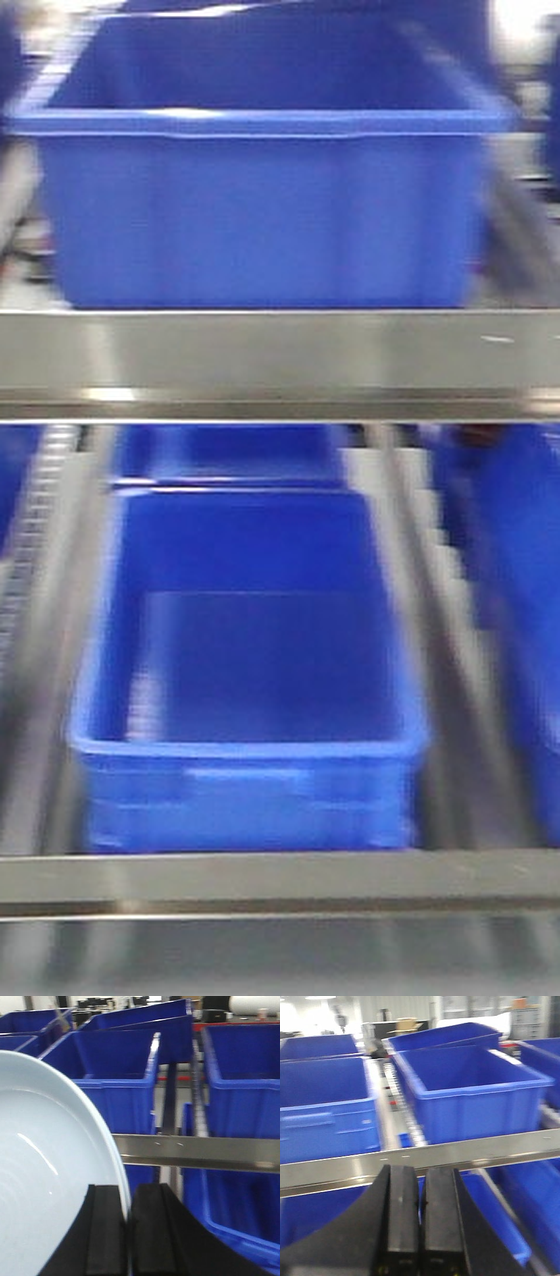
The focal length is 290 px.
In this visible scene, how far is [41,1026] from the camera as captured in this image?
1.553 meters

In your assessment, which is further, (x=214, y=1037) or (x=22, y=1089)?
(x=214, y=1037)

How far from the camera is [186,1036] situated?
1.088 meters

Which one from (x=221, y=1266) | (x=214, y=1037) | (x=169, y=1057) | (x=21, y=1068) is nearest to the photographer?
(x=221, y=1266)

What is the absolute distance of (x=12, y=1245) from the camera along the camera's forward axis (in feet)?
0.572

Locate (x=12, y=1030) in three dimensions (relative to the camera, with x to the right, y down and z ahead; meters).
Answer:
(-0.710, -0.585, 1.562)

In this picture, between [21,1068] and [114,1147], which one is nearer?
[114,1147]

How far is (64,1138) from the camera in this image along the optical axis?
0.170 meters

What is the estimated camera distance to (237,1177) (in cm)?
116.4

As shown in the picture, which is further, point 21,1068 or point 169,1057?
point 169,1057

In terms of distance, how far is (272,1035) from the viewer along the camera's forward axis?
100.4 cm

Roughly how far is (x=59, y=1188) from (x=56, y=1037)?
4.156 ft

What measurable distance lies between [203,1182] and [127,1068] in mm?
536

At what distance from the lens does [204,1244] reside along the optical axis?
0.079 metres

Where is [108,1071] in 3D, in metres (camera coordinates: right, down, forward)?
(-0.130, -0.267, 1.169)

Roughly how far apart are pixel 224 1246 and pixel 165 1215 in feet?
0.069

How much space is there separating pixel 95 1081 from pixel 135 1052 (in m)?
0.474

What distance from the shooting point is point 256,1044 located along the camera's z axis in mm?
1027

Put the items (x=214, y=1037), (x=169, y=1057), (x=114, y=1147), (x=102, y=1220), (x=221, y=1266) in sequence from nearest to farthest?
(x=221, y=1266)
(x=102, y=1220)
(x=114, y=1147)
(x=214, y=1037)
(x=169, y=1057)

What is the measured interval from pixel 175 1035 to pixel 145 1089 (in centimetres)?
49.9

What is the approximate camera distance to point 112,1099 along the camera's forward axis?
70.9cm

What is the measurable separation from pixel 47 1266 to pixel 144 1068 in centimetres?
110.1

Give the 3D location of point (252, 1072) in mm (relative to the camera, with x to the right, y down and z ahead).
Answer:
(409, -234, 1073)
